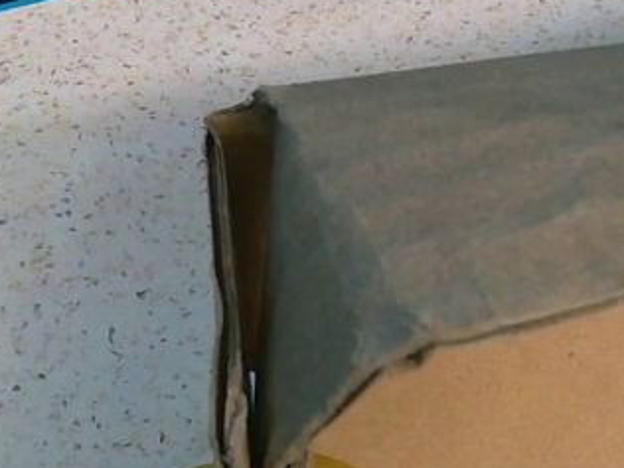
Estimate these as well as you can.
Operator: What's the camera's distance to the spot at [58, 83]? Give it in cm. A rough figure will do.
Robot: 32 cm.
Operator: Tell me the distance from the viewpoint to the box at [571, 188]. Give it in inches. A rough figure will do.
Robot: 3 in, roughly.
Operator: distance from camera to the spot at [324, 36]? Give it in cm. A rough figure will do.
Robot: Roughly 35 cm from the viewpoint.
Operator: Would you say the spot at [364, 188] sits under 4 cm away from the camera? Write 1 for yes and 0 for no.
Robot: 0
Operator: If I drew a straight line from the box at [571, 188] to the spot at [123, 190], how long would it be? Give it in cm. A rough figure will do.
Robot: The distance is about 24 cm.
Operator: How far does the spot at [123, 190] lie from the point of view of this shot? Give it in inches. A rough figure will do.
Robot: About 11 in.
